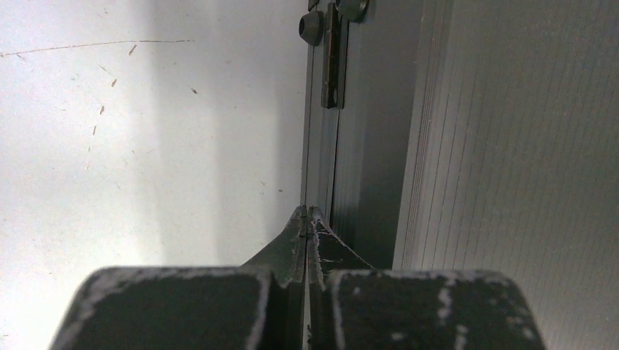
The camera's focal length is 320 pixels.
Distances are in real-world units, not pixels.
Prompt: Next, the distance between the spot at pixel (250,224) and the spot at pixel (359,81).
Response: Roughly 4.8 inches

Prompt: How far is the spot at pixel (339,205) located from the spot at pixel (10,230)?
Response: Roughly 6.7 inches

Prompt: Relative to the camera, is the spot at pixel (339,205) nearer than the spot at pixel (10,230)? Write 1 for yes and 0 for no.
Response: 1

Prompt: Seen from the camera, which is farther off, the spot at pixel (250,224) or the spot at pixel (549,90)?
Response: The spot at pixel (250,224)

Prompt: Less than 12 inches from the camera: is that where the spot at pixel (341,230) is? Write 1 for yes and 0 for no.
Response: 1

